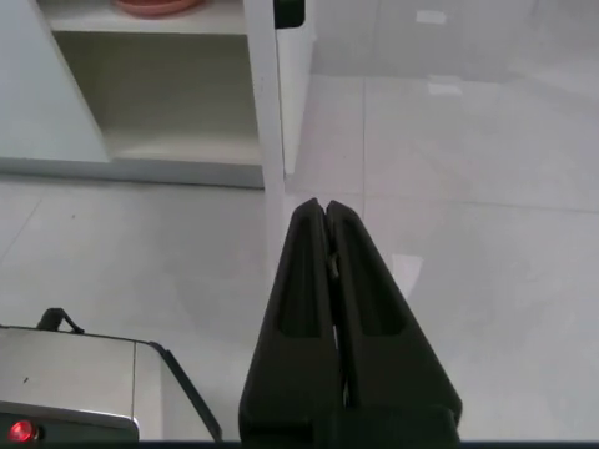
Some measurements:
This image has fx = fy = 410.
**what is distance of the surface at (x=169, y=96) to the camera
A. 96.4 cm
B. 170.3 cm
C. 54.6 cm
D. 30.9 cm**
A. 96.4 cm

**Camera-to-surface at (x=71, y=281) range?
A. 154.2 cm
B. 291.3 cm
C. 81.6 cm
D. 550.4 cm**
C. 81.6 cm

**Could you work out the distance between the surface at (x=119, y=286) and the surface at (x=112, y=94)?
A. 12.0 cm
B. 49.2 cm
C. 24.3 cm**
B. 49.2 cm

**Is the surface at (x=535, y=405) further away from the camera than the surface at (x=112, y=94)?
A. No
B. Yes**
A. No

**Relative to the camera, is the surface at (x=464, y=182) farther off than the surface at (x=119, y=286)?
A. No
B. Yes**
B. Yes

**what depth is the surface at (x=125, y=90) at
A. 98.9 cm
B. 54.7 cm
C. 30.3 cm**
A. 98.9 cm

